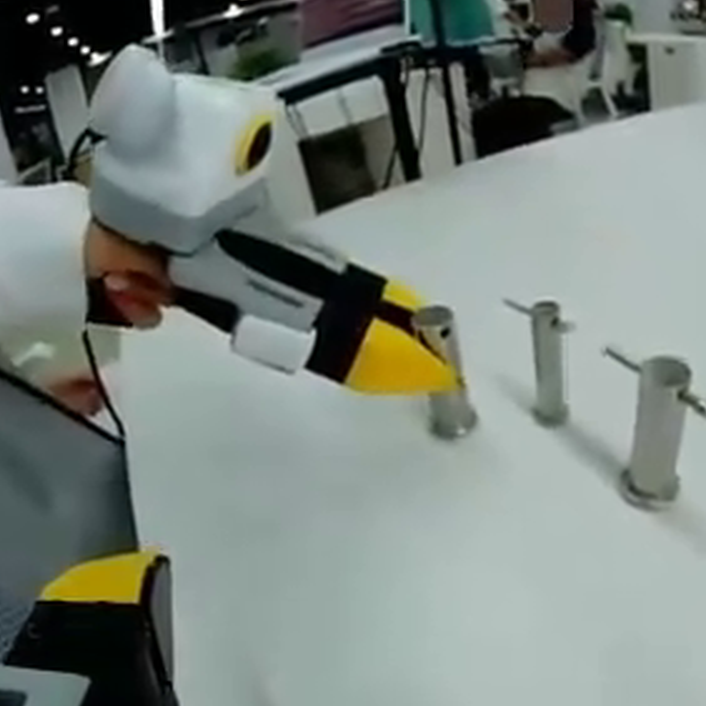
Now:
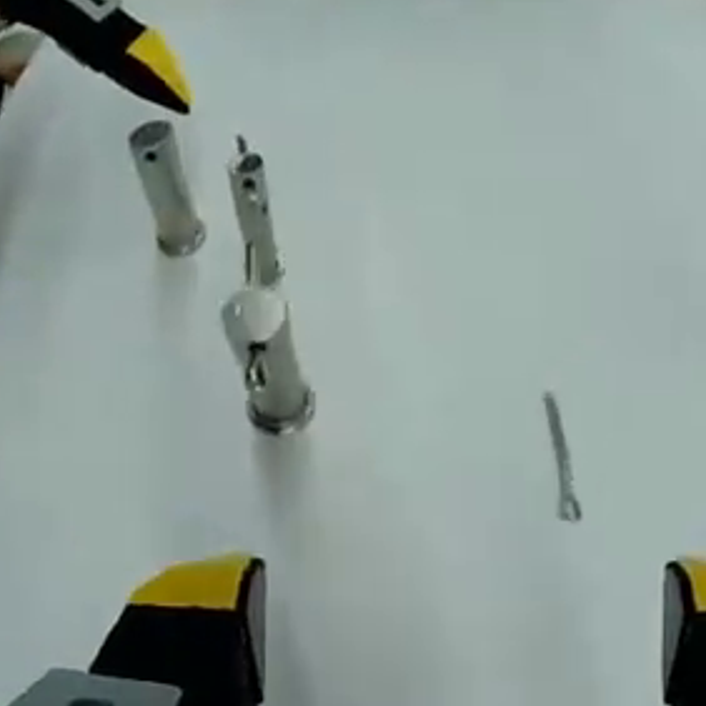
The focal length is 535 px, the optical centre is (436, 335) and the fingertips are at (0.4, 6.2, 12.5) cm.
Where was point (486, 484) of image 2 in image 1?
out of view
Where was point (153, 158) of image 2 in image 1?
[446, 335]
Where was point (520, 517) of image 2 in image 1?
out of view
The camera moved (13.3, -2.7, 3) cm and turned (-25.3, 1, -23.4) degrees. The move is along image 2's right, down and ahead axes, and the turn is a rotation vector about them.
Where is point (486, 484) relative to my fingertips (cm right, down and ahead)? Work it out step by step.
Same point in image 1: out of view, so can't triangulate
Depth by eye ≈ 19.3 cm
Right of the camera ≈ 1.9 cm
Down from the camera ≈ 5.6 cm
Offset = (right, down, depth) - fingertips = (1.9, 5.6, 19.3) - (0.4, 6.2, 12.5) = (1.5, -0.6, 6.8) cm
Between the fingers? no
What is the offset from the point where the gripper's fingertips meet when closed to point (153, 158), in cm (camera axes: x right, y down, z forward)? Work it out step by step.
Same point in image 1: (446, 335)
Lens distortion: too large to triangulate
Depth by eye ≈ 18.4 cm
Right of the camera ≈ -11.3 cm
Down from the camera ≈ -7.0 cm
Offset = (right, down, depth) - fingertips = (-11.3, -7.0, 18.4) - (0.4, 6.2, 12.5) = (-11.7, -13.2, 5.9) cm
Between the fingers? no
